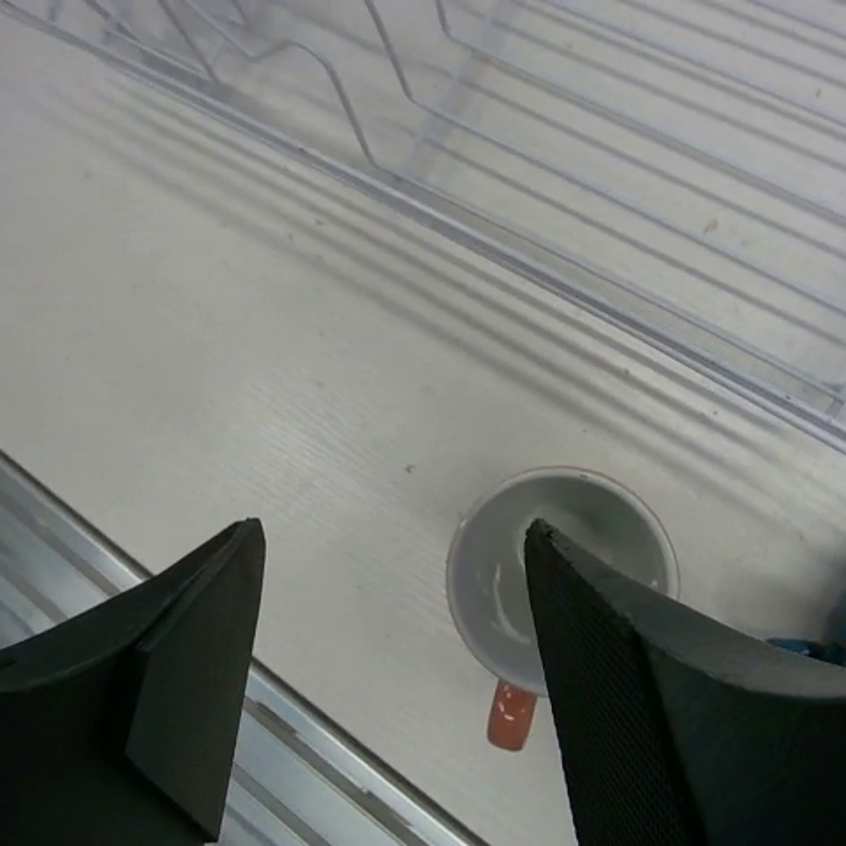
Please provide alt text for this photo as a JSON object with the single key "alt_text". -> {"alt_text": "A cup seen from above between two dark gripper fingers, with a wire rack nearby."}
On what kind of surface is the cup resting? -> The cup is resting on a flat, pale, off-white surface.
Distance of the small pale cup at (610, 524) from the gripper fingertips? Tell me briefly. -> About 9.2 cm straight-line.
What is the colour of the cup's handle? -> Reddish-orange
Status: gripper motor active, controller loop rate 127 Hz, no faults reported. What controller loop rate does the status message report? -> The status message reports a controller loop rate of 127 Hz.
